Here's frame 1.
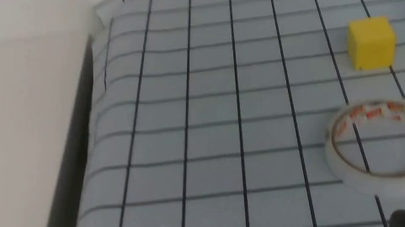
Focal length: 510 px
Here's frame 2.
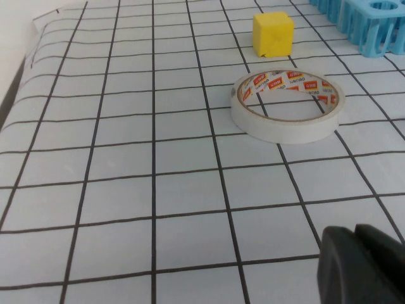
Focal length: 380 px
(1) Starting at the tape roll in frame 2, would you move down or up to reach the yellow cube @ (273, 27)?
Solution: up
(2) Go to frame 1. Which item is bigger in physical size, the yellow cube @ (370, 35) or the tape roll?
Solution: tape roll
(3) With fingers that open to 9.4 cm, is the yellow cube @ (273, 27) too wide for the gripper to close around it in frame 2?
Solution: no
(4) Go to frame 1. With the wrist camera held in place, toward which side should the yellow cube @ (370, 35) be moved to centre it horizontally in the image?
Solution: left
